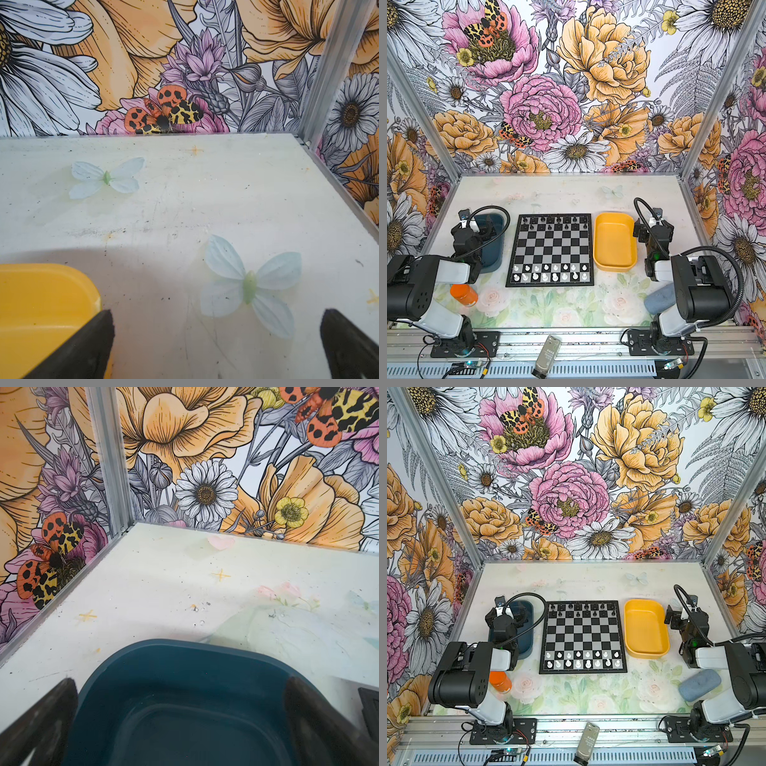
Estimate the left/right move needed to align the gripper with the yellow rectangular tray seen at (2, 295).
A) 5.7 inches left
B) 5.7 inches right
A)

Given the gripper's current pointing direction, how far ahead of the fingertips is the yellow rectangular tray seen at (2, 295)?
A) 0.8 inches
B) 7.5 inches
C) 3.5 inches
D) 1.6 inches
D)

